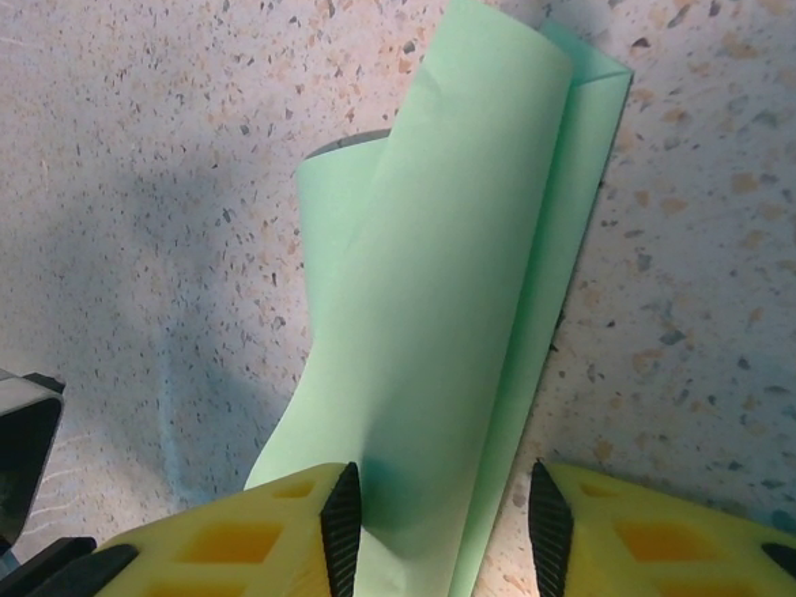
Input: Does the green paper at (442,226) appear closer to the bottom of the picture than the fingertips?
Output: No.
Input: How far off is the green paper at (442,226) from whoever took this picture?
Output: Roughly 89 millimetres from the viewpoint.
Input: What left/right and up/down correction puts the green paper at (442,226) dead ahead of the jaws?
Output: Move 1 millimetre left and 43 millimetres up to align with the green paper at (442,226).
